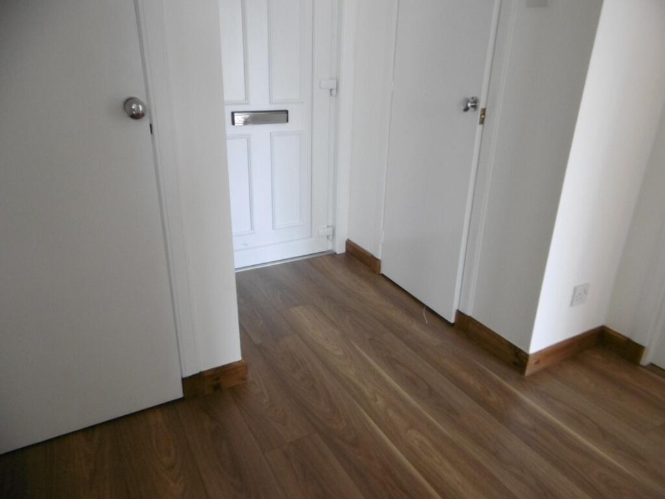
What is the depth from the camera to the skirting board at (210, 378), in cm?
169.5
